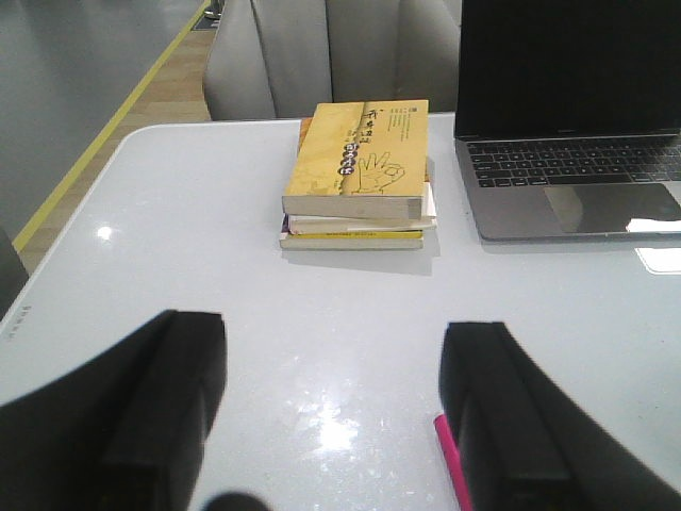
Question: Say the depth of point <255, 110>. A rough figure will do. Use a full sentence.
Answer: The depth of point <255, 110> is 39 inches.

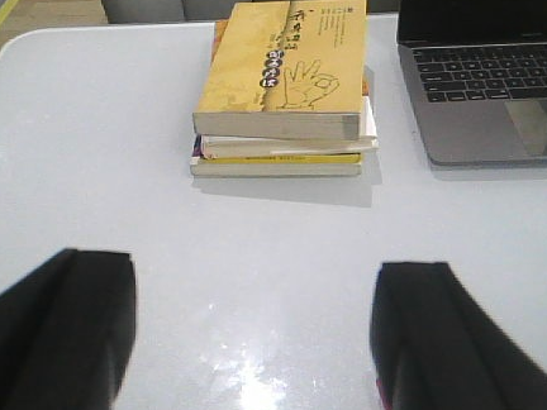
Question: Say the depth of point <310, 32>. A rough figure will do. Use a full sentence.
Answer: The depth of point <310, 32> is 24 inches.

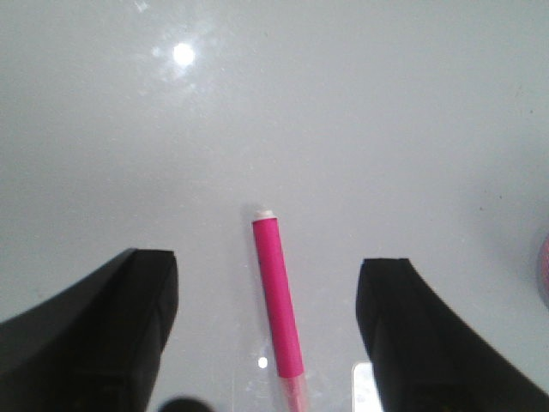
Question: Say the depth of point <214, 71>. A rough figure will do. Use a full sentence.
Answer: The depth of point <214, 71> is 11 inches.

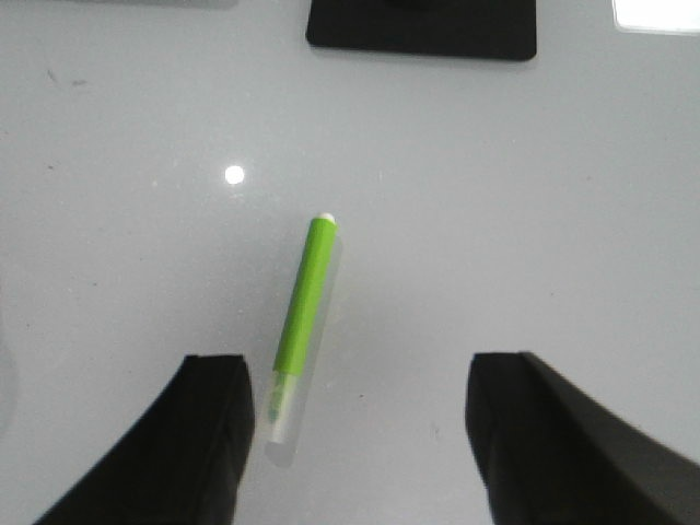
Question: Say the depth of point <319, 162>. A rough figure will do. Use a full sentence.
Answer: The depth of point <319, 162> is 14 inches.

